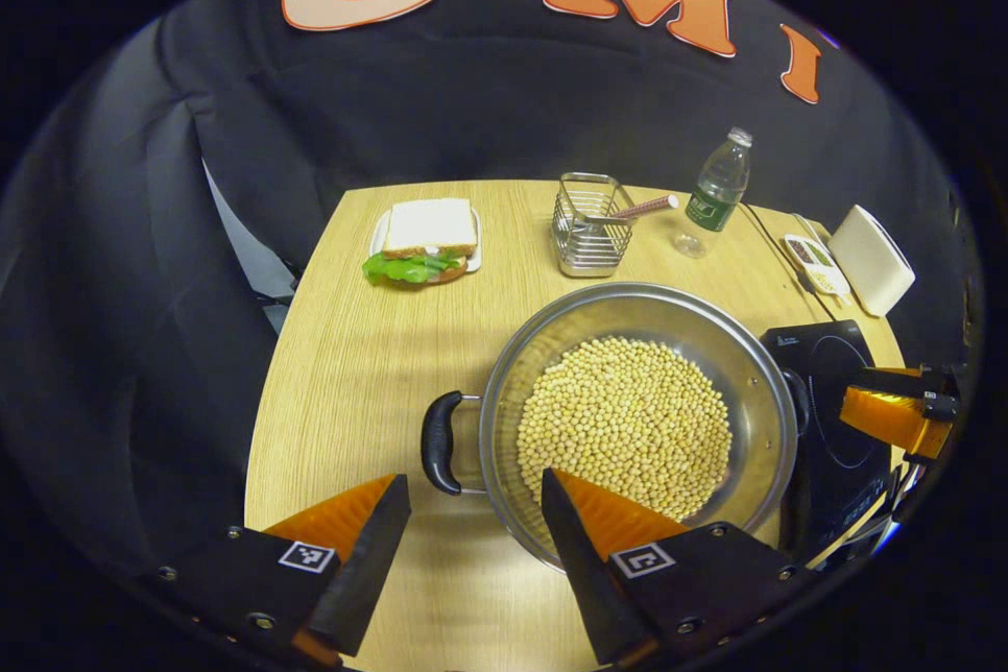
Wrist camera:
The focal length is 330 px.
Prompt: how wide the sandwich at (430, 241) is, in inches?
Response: about 3.9 inches

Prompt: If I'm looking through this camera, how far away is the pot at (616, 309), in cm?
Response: about 27.1 centimetres

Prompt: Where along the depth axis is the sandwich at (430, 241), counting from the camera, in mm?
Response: about 330 millimetres

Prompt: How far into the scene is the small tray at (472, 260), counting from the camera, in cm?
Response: about 36.1 centimetres

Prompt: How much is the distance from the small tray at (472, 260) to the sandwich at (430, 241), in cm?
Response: about 5.5 centimetres

